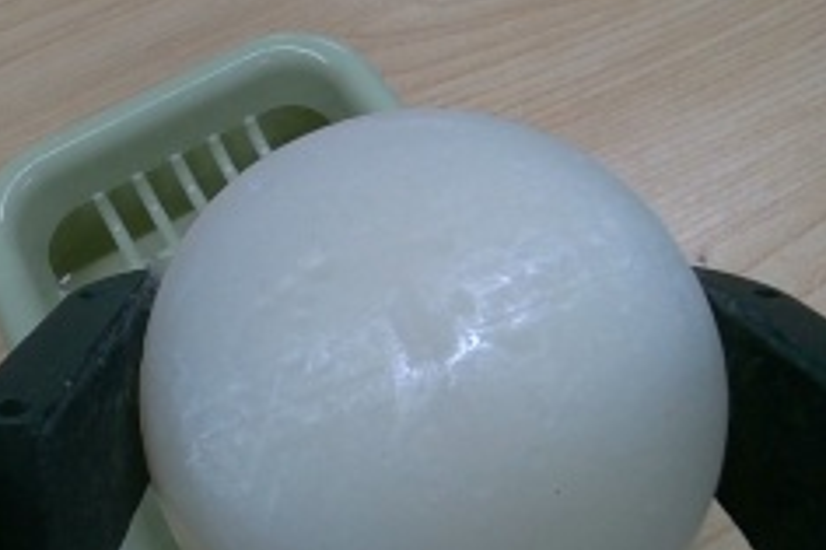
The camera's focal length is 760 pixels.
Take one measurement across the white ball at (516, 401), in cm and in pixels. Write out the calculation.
Physical size ~ 5.9 cm
Edges: (141, 401), (722, 401)
Size in the image = 722 - 141 = 581 px
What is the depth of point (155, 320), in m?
0.082
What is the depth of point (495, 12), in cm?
19.8
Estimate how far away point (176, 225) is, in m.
0.161
